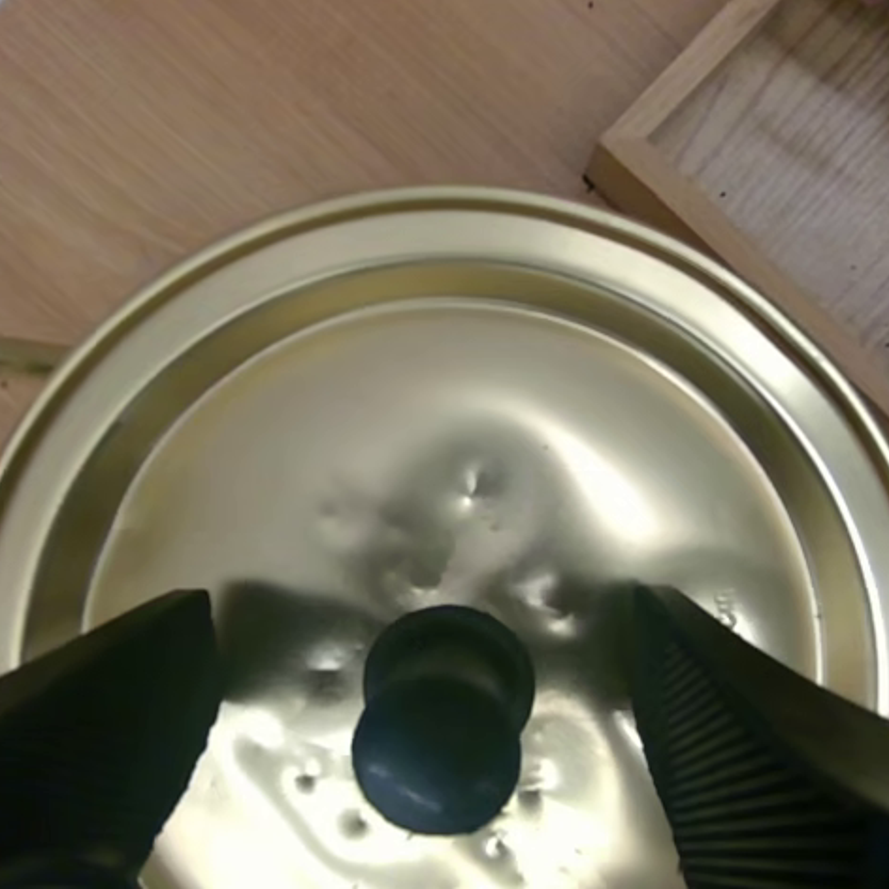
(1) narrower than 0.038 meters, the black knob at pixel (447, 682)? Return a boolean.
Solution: true
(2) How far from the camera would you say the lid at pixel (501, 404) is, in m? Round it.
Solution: 0.13 meters, roughly.
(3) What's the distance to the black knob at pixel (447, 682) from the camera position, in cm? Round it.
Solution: I'd say 10 centimeters.
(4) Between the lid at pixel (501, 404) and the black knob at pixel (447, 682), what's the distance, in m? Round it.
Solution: roughly 0.05 meters
